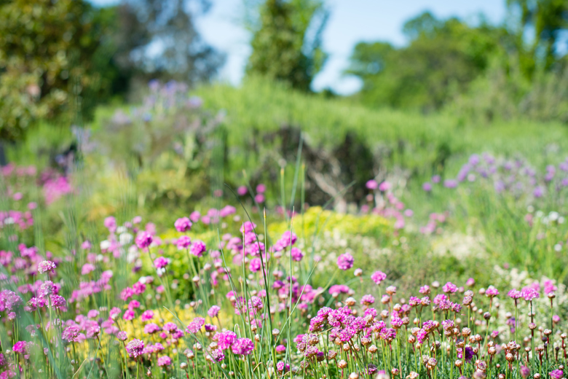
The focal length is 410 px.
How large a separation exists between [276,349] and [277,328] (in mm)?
267

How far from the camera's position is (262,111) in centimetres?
665

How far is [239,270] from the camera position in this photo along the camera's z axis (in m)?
2.64

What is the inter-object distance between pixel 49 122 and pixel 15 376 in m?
8.62

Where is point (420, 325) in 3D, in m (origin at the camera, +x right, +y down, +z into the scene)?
(0.67, 0.67, 2.02)

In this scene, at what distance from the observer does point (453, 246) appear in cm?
418

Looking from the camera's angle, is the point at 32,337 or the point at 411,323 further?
the point at 411,323

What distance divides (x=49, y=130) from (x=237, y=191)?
204 inches

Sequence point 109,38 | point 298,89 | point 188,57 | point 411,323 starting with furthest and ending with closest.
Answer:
point 188,57
point 298,89
point 411,323
point 109,38

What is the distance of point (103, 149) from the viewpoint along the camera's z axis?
273 inches

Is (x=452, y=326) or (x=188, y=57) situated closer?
(x=452, y=326)

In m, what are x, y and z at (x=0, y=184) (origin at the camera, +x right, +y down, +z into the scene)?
(-0.89, -0.01, 1.31)

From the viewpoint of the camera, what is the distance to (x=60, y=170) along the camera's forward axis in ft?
26.4

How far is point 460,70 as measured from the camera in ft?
120

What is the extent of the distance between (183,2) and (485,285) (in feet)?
109

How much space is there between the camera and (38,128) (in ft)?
28.4

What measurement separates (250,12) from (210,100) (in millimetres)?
15571

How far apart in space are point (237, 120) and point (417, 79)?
3773cm

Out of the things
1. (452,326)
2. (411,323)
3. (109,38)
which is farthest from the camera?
(411,323)

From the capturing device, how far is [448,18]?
43702 mm

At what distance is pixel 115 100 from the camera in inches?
771

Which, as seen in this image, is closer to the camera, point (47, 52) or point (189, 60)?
point (47, 52)

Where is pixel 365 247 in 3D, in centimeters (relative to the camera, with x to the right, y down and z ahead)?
(74, 53, 377)
